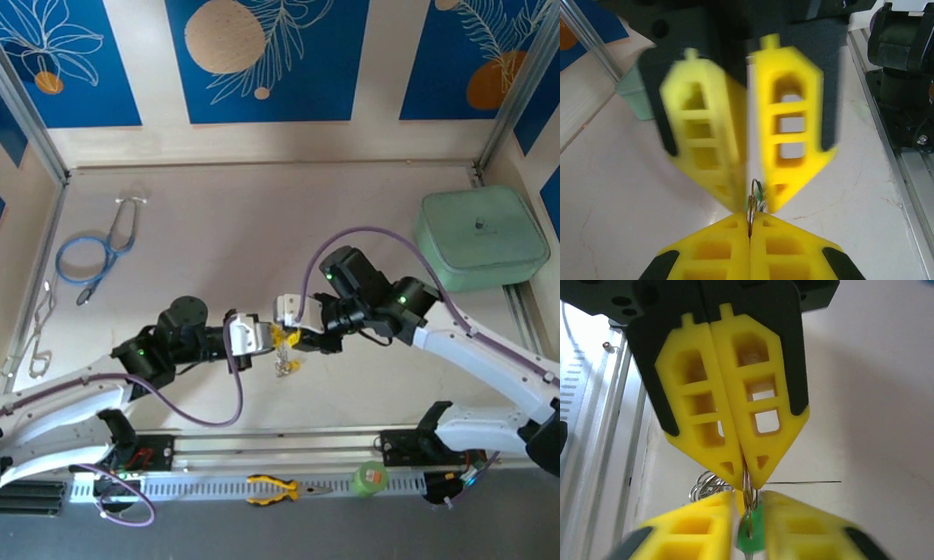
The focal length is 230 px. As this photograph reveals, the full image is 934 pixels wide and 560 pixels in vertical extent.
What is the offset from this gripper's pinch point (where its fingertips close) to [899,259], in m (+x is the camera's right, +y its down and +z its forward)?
(0.150, 0.085, 0.134)

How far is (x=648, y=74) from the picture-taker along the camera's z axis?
0.077 m

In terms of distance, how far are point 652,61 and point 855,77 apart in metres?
0.456

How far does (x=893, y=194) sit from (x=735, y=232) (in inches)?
10.62

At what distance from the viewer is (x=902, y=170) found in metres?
0.291

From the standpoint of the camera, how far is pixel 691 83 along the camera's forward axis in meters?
0.076

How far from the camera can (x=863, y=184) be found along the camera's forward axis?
292mm

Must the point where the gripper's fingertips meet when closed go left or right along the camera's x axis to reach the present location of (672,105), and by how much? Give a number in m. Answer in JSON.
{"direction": "left", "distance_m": 0.027}

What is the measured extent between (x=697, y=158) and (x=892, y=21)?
30.4cm

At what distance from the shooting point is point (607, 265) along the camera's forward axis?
0.316m

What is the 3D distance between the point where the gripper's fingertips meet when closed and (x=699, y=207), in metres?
0.265

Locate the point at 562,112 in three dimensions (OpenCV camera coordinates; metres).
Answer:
(-0.505, -0.073, 0.622)

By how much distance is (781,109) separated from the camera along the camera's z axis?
2.91 inches

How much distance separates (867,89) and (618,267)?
485 millimetres

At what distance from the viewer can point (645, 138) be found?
0.508 meters

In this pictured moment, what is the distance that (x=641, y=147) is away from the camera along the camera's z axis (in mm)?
488

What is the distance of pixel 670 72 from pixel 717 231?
55 millimetres

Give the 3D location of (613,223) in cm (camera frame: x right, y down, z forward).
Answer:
(-21.4, 13.4, 36.5)

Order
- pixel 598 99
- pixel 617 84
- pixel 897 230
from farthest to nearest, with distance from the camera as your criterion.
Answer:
pixel 598 99 → pixel 617 84 → pixel 897 230

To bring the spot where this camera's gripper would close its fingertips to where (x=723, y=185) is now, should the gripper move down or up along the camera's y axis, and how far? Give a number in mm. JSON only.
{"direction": "up", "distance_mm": 17}

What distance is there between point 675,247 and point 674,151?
0.034 metres

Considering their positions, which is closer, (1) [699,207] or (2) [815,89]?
(2) [815,89]

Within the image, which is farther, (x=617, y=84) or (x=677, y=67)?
(x=617, y=84)

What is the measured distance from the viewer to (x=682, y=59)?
0.241 feet

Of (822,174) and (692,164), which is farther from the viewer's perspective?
(822,174)

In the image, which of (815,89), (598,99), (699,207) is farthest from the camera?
(598,99)

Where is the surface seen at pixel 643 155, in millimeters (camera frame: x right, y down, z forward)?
(-213, 32, 467)
